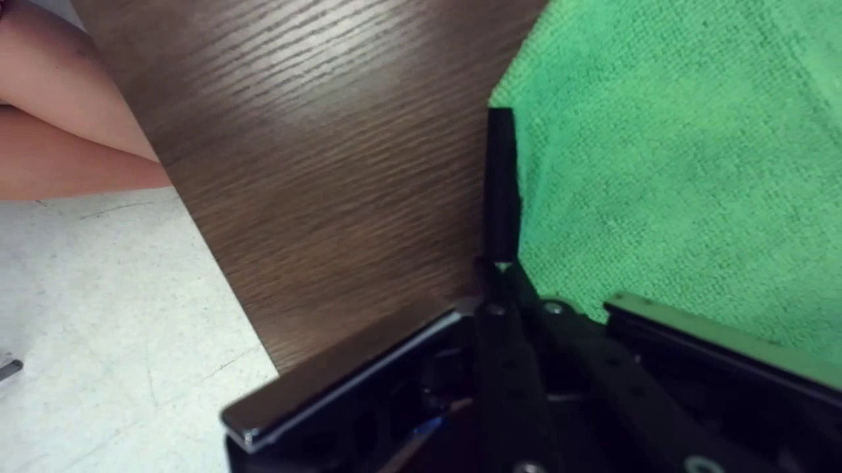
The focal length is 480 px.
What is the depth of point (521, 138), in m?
0.182
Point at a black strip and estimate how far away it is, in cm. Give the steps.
Location: (502, 184)
Edges: (502, 108), (502, 263)
Apparent span = 263 - 108 = 155 px
True span ≈ 5.4 cm
Depth = focal length * true span / apparent span = 480 * 5.4 / 155 = 16.7 cm
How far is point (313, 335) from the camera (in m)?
0.217
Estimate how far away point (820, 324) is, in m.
0.195
